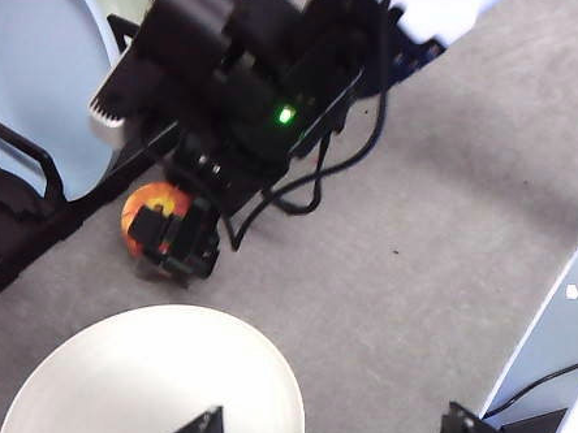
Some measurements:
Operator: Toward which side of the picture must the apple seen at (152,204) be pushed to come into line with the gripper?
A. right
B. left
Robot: A
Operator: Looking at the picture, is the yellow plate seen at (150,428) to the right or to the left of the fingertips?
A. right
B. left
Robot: B
